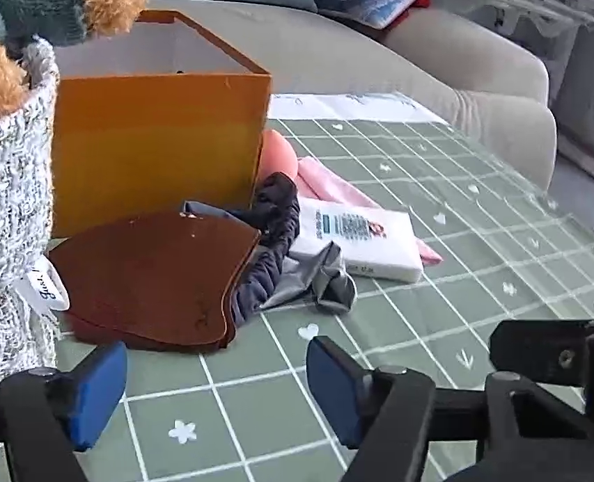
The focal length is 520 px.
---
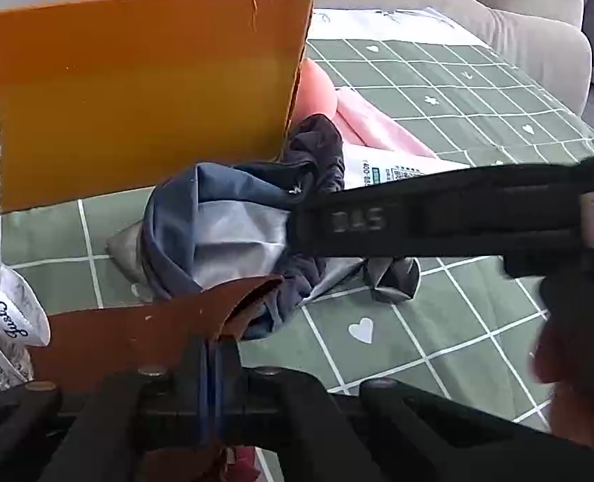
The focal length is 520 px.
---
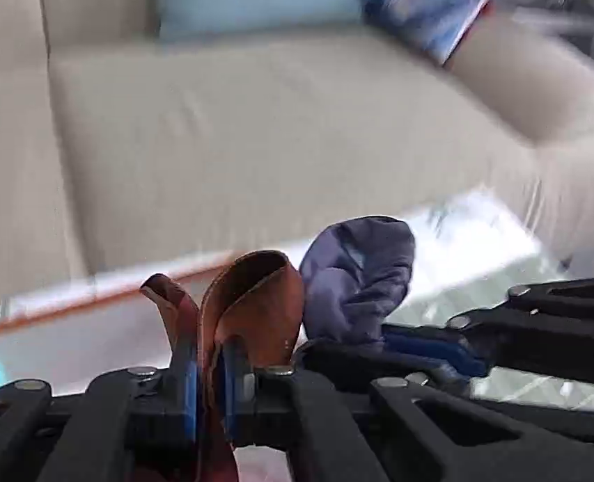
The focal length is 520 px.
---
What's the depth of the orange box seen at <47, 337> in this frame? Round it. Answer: roughly 35 cm
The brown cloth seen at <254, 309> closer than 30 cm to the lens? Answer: yes
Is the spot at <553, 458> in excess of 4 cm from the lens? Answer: yes
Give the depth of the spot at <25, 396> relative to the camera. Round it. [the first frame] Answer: roughly 8 cm
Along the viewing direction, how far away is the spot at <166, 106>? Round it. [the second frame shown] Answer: roughly 25 cm
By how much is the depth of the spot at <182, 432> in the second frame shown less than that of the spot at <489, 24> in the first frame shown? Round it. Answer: 166 cm
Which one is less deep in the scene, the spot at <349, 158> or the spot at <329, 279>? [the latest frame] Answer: the spot at <329, 279>
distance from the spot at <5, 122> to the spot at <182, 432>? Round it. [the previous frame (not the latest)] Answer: roughly 19 cm
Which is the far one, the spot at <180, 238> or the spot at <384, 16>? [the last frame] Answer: the spot at <384, 16>
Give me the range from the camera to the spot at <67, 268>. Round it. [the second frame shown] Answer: roughly 23 cm
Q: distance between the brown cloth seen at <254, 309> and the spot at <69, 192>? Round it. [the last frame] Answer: roughly 55 cm
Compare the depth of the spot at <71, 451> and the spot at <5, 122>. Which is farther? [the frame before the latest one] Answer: the spot at <5, 122>
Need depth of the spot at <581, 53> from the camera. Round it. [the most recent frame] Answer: roughly 183 cm
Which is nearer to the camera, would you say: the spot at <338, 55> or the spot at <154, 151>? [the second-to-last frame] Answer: the spot at <154, 151>
